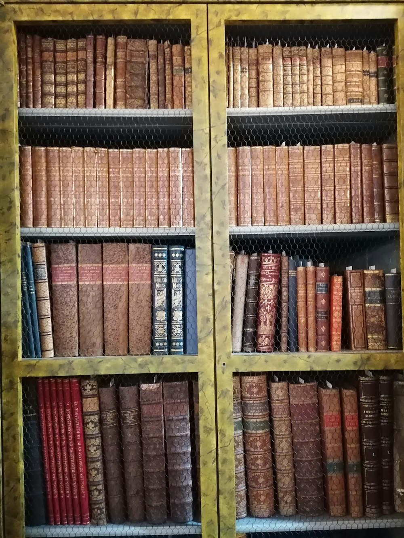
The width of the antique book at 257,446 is 0.07 m.
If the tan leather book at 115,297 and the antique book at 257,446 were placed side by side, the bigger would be the antique book.
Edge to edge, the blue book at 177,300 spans 0.03 m.
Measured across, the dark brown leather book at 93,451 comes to 0.04 m.
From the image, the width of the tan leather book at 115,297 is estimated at 0.06 m.
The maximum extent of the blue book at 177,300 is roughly 0.28 m.
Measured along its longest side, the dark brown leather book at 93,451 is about 0.37 m.
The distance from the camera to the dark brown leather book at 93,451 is 1.65 m.
